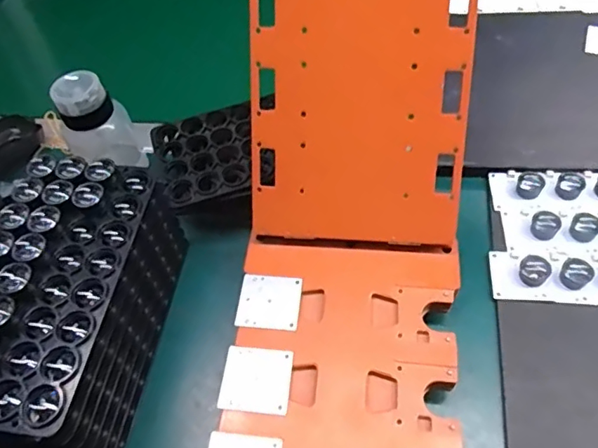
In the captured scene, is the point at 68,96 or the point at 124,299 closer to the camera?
the point at 124,299

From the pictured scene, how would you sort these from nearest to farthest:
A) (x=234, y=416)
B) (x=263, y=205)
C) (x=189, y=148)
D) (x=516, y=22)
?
(x=234, y=416)
(x=263, y=205)
(x=189, y=148)
(x=516, y=22)

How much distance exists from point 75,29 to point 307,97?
0.676 metres

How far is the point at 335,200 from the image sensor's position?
0.407 m

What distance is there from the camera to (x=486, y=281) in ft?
1.412

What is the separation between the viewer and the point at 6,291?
327 millimetres

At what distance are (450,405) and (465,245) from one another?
135mm

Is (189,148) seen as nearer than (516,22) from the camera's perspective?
Yes

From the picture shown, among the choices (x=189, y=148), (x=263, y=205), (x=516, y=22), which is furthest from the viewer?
(x=516, y=22)

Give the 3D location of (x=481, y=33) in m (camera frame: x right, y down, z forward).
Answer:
(0.206, -0.216, 0.579)

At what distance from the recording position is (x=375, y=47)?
0.368m

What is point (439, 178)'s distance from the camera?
0.390 metres

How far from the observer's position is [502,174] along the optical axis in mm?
486

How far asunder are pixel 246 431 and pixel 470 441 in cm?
15.8

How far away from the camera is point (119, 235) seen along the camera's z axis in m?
0.361

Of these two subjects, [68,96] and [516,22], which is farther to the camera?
[516,22]

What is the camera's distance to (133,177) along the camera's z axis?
38.9cm

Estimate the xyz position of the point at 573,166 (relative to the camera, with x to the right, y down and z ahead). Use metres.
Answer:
(0.256, -0.054, 0.483)

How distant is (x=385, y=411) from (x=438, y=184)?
0.168 metres

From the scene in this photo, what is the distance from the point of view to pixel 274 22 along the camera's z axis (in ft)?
1.221

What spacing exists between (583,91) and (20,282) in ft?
1.775

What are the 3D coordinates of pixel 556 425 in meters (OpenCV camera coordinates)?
(0.180, 0.141, 0.369)

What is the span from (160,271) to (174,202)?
2.26 inches
